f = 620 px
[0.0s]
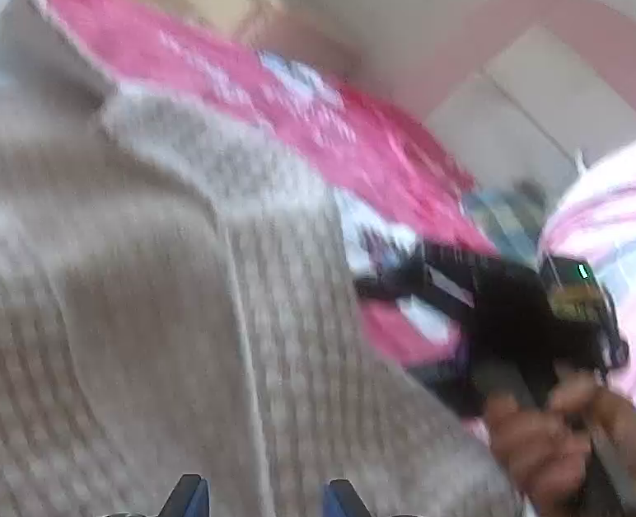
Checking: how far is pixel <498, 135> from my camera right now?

1.348 metres

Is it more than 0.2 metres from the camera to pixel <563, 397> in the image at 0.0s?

yep

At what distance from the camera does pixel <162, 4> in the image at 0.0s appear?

1.440 metres

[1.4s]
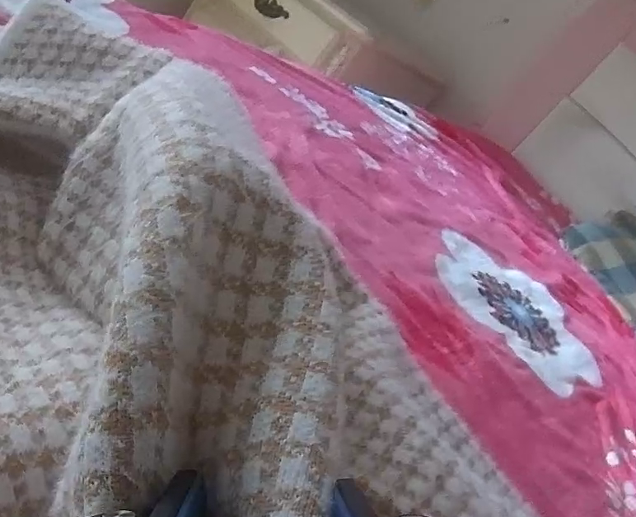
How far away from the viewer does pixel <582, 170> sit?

1.248 metres

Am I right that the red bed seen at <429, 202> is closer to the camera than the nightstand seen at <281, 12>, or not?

yep

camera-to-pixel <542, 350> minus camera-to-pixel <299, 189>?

0.082 metres

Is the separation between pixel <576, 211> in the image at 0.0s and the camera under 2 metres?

yep

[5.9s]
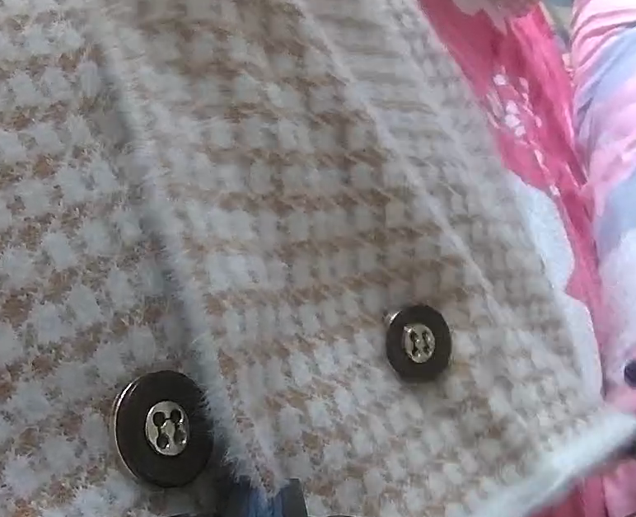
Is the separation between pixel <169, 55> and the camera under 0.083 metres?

nope

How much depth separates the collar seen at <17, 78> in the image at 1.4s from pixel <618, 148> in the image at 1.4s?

0.943 metres

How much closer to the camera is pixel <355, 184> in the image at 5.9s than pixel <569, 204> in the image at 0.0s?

0.782 metres

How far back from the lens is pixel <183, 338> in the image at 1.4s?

0.146 metres

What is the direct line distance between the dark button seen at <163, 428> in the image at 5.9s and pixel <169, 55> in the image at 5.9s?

0.103 metres

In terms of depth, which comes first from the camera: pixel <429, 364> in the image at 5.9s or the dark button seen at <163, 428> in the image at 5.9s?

the dark button seen at <163, 428> in the image at 5.9s

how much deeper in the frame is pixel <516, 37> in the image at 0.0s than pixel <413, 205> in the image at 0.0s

0.423 metres

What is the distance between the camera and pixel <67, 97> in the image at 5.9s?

0.149 metres

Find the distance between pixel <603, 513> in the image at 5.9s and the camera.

0.418 metres

